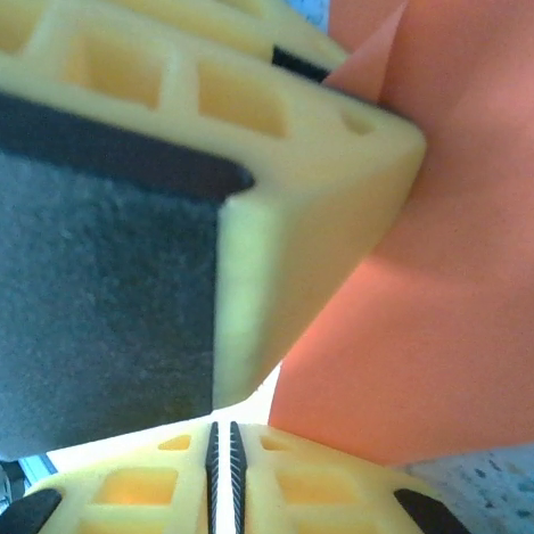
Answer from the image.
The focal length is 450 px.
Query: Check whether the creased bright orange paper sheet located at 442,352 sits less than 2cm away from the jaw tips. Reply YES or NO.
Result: NO
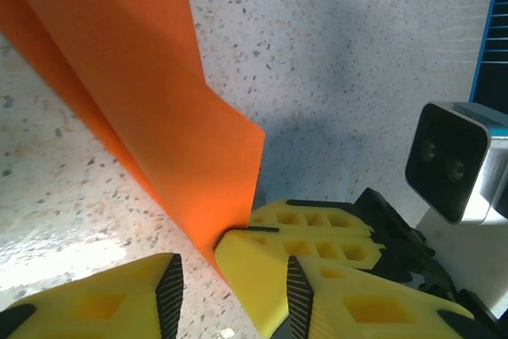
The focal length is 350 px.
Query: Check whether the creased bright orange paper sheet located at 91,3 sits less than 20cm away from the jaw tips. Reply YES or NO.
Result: YES
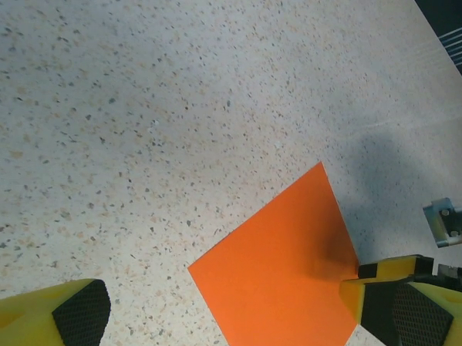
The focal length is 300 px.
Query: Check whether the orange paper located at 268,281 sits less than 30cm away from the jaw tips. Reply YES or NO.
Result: YES
